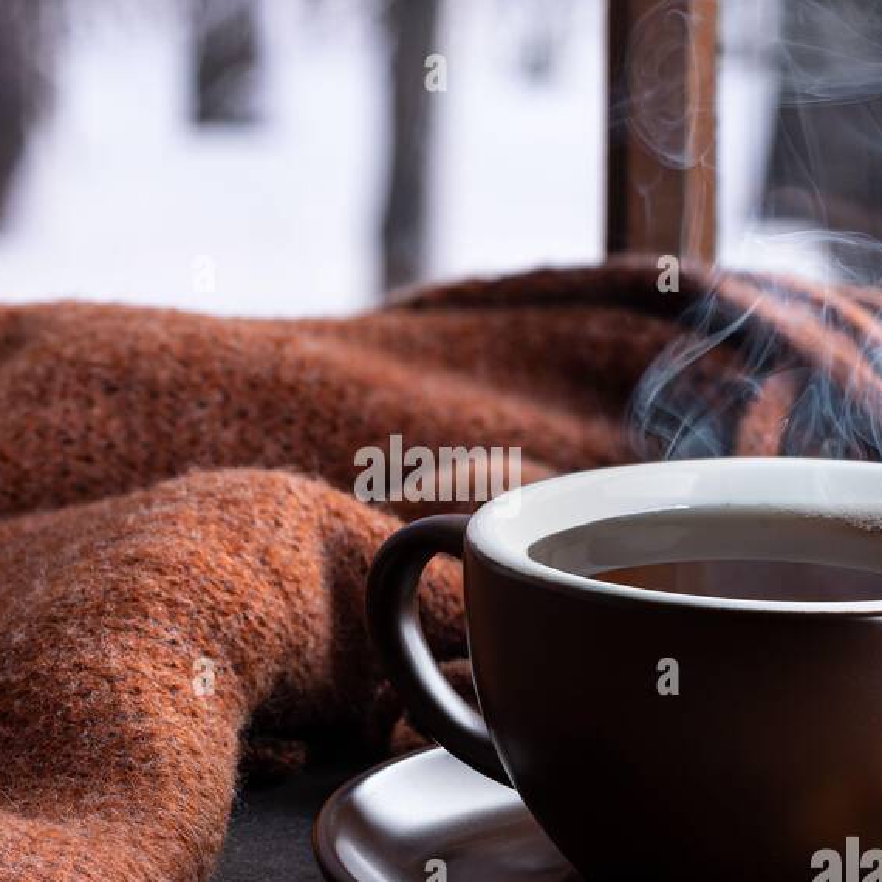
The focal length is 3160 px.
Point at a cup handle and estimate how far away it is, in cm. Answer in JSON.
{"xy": [412, 646], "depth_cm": 55.1}
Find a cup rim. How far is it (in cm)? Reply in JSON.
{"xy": [780, 486], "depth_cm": 55.1}
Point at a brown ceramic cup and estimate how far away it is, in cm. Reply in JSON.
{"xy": [741, 681], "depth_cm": 48.4}
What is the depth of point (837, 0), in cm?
79.8
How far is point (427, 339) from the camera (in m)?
0.759
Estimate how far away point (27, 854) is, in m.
0.516
